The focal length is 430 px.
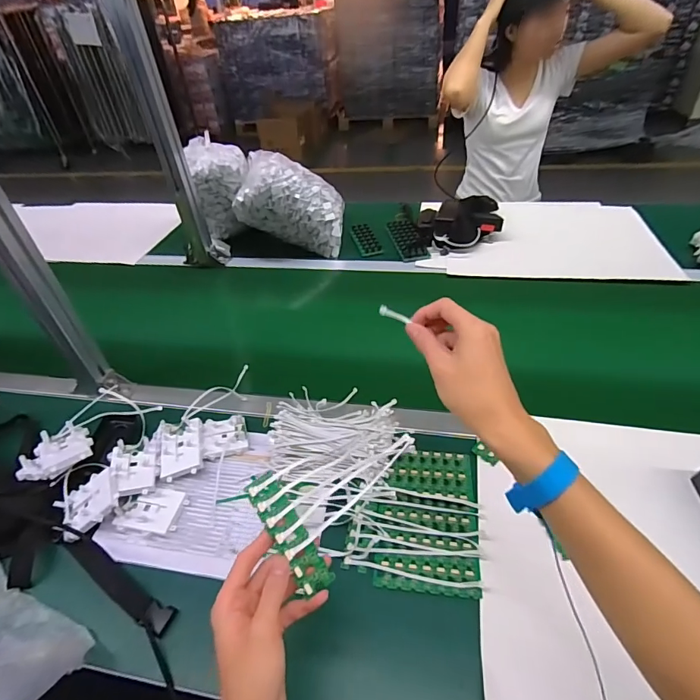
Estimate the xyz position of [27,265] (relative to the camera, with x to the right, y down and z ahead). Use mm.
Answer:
(-433, -113, 563)

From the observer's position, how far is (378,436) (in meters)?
0.61

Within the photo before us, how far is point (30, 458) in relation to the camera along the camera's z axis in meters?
0.61

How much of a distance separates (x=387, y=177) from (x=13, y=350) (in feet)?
6.08

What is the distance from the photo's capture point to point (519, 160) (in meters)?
1.34

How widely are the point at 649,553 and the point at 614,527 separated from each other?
2.8 cm

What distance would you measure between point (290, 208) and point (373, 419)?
583mm

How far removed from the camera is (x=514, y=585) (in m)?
0.49

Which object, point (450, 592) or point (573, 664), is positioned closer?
point (573, 664)

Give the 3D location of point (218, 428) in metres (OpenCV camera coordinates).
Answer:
(-0.202, 0.121, 0.660)

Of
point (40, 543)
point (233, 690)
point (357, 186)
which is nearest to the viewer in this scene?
point (233, 690)

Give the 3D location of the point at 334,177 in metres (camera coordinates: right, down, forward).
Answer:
(-0.083, -0.925, 2.270)

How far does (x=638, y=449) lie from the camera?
77.1cm

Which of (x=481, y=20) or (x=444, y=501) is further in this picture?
(x=481, y=20)

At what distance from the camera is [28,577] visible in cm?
52.1

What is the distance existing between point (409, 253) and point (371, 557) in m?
0.69

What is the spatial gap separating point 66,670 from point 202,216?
881 mm

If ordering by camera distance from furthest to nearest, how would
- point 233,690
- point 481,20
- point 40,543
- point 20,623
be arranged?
point 481,20 → point 40,543 → point 20,623 → point 233,690

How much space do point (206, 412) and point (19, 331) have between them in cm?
58.6

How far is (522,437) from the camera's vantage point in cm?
35.2

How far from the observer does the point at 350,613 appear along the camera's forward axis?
1.650ft

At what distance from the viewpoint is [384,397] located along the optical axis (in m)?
1.22

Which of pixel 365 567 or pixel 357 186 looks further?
pixel 357 186
